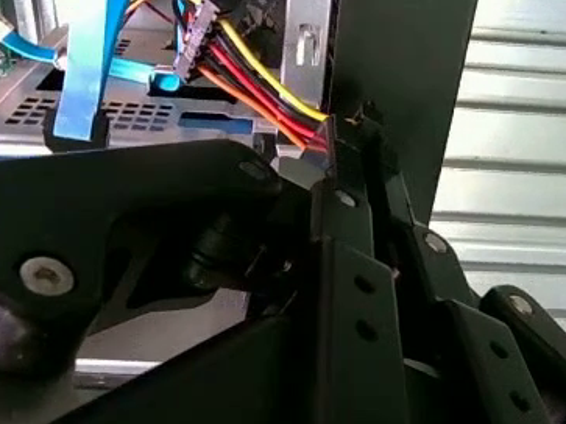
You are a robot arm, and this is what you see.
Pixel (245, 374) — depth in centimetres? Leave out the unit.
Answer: 7.8
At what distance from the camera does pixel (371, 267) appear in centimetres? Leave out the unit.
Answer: 9.9
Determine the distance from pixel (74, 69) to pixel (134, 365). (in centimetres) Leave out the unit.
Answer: 13.1
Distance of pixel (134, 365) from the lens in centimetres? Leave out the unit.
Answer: 23.2
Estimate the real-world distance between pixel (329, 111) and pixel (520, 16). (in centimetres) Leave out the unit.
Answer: 21.0
